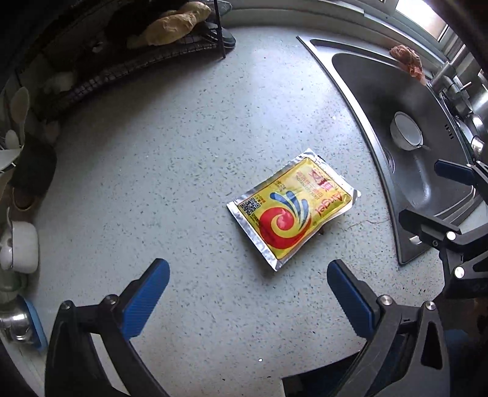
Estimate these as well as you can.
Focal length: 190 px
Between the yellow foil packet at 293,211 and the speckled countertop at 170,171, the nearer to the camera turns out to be the yellow foil packet.
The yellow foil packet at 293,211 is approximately 6.4 cm in width.
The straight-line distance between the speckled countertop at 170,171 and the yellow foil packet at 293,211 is 12.3 cm.
